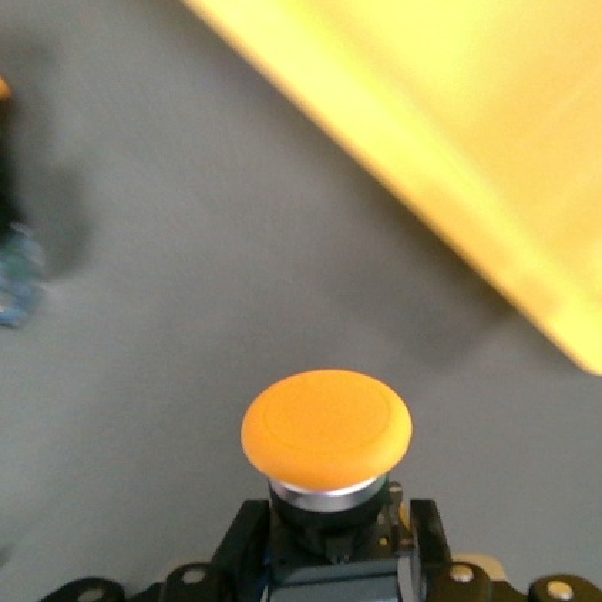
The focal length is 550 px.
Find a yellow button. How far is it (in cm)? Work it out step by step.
Position in the image: (326, 430)
Edge pixels: (242, 430), (412, 430)
Size in the image = 412 - 242 = 170 px
Physical size ≈ 3.9 cm
Depth = focal length × physical size / size in the image = 550 × 3.9 / 170 = 12.6 cm
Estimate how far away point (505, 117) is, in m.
0.21
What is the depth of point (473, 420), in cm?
28.0
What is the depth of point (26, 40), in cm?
16.8
